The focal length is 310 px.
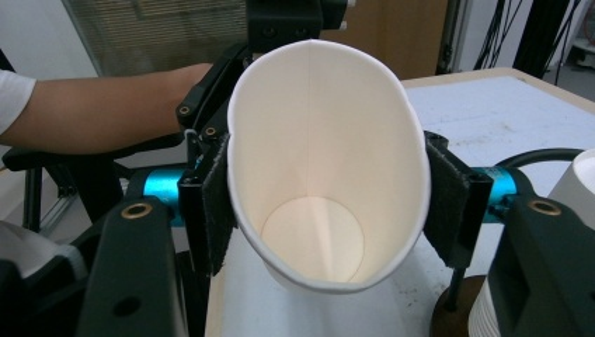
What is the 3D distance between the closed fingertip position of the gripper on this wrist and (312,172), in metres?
0.061

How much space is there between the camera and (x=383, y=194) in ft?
0.434

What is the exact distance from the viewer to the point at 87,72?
2.244 metres

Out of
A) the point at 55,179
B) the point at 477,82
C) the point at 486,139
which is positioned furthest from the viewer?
the point at 55,179

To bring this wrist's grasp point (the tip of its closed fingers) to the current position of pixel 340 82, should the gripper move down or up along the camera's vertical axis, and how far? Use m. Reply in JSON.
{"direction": "up", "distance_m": 0.042}

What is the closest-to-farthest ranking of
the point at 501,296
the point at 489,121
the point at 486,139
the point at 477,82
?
1. the point at 501,296
2. the point at 486,139
3. the point at 489,121
4. the point at 477,82

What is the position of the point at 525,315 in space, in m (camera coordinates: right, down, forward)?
(0.048, 0.031, 0.063)

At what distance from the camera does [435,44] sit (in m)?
1.935

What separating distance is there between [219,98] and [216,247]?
118 mm

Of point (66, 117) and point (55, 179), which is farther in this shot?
point (55, 179)

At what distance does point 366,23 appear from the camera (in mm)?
1755

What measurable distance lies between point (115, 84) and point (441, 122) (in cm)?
42.7

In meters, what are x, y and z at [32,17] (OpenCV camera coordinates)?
(-1.731, -0.986, 1.990)

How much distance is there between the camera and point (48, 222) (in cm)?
130.8

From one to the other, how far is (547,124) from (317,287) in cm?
49.0

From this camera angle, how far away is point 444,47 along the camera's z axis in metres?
2.003

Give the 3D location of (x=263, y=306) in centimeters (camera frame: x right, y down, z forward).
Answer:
(-2.7, 10.9, 24.0)

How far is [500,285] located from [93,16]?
106.97 inches

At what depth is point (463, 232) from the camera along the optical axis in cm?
8.2

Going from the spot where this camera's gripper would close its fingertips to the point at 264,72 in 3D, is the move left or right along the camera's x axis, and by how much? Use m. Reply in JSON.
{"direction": "left", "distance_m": 0.021}

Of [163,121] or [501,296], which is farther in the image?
[163,121]

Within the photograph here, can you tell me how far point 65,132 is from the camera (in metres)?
0.329

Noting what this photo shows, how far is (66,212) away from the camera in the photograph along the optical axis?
4.577ft

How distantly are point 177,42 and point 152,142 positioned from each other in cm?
227.7

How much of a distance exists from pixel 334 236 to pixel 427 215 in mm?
72

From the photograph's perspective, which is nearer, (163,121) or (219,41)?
(163,121)

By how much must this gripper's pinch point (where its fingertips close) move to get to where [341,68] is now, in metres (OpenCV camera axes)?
(0.009, -0.046, 0.009)
